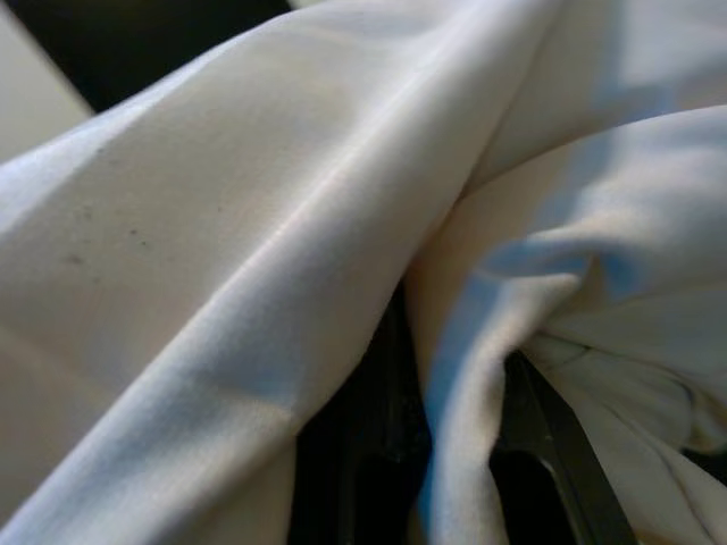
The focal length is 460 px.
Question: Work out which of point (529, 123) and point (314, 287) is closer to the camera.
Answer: point (314, 287)

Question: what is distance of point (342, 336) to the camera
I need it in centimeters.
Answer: 6.2

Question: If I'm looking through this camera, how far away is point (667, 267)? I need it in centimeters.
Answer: 7.0

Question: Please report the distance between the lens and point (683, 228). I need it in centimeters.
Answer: 6.9

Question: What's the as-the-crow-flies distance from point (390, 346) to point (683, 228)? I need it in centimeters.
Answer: 4.8

